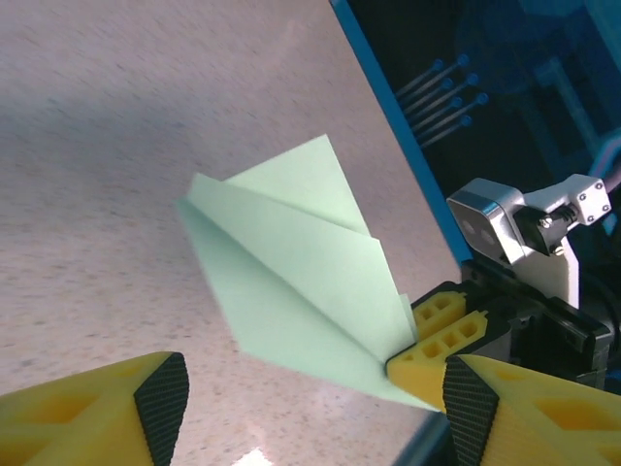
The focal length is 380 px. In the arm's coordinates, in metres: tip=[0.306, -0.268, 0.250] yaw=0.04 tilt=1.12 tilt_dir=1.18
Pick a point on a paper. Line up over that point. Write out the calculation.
Paper: at (296, 271)
Going straight down, the gripper lands at: (92, 405)
Offset right in the picture ≈ 0.048 m
Offset up in the picture ≈ 0.061 m
Picture right, in the arm's axes = (cos(yaw), sin(yaw)) = (cos(0.04), sin(0.04)) = (0.999, 0.040)
Picture up, in the arm's axes = (-sin(yaw), cos(yaw)) = (-0.040, 0.999)
Move = offset right * picture right + offset up * picture up = 0.048 * (0.999, 0.040) + 0.061 * (-0.040, 0.999) = (0.046, 0.063) m
New position = tip + move = (0.306, -0.268) + (0.046, 0.063) = (0.352, -0.205) m
Distance to move = sqrt(0.046^2 + 0.063^2) = 0.078 m
Lined up to begin with (within 0.02 m)? 0.078 >= 0.02, so no
